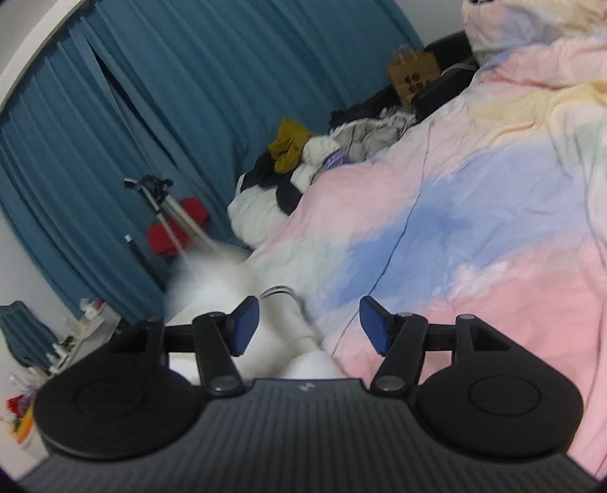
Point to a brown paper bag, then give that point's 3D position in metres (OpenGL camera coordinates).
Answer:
(413, 72), at (0.541, 0.853, -1.216)

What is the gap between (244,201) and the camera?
1.278 meters

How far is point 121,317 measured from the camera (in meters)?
1.591

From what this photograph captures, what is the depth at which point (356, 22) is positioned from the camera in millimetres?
1241

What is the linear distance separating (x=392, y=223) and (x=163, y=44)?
1.529m

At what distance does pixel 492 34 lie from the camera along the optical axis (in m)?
0.585

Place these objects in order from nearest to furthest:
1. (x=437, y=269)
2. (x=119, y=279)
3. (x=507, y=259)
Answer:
(x=507, y=259), (x=437, y=269), (x=119, y=279)

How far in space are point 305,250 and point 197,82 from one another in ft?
4.132

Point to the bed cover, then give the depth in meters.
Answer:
[474,227], 0.334 meters

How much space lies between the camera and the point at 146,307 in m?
1.644

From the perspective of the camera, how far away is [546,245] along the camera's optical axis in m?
0.244

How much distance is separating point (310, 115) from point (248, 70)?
16.55 inches

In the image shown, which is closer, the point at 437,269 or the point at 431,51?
the point at 437,269

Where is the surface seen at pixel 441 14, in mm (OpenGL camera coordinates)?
(715, 1201, -1044)

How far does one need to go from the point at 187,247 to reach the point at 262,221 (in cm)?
57.8

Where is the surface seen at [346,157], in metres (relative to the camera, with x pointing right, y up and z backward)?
(0.139, 0.292, -1.009)

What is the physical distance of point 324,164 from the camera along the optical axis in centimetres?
104.8

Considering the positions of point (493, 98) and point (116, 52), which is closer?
point (493, 98)

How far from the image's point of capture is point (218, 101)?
131.7cm
